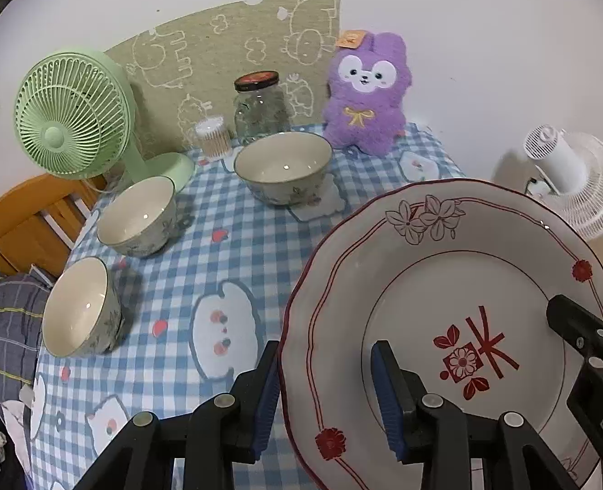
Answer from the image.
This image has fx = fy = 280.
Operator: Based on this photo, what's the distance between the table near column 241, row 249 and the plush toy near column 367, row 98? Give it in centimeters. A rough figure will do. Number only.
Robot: 29
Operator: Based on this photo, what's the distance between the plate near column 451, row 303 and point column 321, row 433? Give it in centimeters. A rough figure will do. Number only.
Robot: 9
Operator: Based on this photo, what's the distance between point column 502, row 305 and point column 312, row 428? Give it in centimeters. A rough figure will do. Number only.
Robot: 11
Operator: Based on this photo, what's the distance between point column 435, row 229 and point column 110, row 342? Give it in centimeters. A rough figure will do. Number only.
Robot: 33
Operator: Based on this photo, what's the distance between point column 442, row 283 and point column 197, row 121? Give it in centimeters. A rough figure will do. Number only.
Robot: 53
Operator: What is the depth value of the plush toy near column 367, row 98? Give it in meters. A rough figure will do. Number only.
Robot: 0.38
